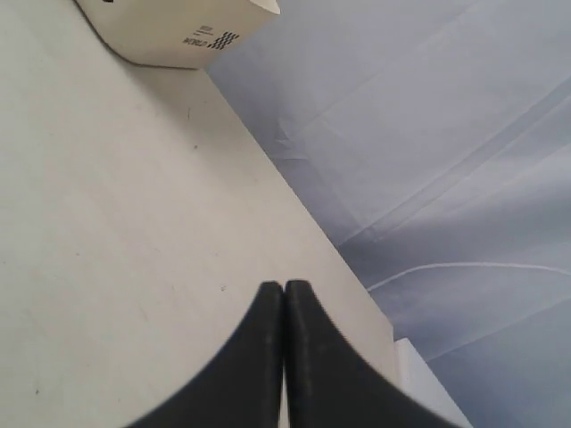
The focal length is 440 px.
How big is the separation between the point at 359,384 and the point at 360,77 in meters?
0.725

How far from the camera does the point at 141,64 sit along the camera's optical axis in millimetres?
517

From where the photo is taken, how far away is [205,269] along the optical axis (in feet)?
1.364

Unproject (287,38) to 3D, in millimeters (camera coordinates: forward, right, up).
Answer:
(755, 6, 268)

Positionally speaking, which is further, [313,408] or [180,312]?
[180,312]

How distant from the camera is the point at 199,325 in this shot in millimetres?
369

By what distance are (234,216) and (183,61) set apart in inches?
8.68

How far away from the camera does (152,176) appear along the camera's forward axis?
1.391 feet

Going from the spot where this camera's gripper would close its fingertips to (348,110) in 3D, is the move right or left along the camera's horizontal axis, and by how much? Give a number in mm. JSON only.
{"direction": "right", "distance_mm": 113}

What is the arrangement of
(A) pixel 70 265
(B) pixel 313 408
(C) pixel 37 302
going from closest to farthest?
(B) pixel 313 408, (C) pixel 37 302, (A) pixel 70 265

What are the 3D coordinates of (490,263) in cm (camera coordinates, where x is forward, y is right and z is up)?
(79.8, 37.2, -12.3)

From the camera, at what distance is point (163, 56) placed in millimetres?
520

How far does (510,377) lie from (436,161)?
0.460 metres

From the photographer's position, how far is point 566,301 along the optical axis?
78.8 centimetres

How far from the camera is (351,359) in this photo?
0.256ft

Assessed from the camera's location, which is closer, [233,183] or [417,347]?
[233,183]

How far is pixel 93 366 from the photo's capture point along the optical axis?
275mm

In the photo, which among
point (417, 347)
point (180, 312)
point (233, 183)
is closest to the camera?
point (180, 312)

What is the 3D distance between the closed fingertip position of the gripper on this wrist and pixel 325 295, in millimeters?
497

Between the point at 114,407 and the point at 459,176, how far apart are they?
65.6cm

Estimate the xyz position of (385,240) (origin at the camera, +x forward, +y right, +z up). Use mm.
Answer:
(831, 192, -85)

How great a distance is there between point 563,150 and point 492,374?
1.496 feet

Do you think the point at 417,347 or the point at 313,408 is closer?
the point at 313,408

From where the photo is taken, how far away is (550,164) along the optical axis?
0.719m

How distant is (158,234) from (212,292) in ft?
0.241

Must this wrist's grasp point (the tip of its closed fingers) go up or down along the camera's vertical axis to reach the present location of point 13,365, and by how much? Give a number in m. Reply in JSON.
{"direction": "down", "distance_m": 0.059}

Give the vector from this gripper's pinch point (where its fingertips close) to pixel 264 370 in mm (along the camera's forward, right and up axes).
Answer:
(-45, -3, 2)
